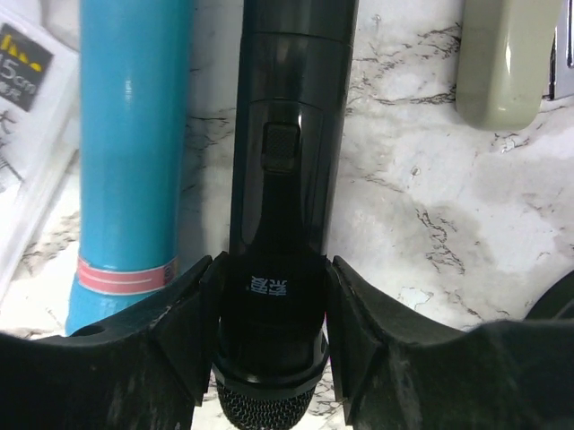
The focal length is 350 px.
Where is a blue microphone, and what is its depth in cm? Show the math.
Position in the image: (134, 134)
Edge pixels: (81, 165), (180, 169)
Size in the image = sqrt((180 - 81)^2 + (169 - 165)^2) = 99 px
Physical size ≈ 3.1 cm
Depth = focal length * physical size / size in the image = 350 * 3.1 / 99 = 11.0 cm
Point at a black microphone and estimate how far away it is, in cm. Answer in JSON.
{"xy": [287, 90], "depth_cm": 10.6}
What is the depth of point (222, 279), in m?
0.131
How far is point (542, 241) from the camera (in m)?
0.163
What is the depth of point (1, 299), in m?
0.170
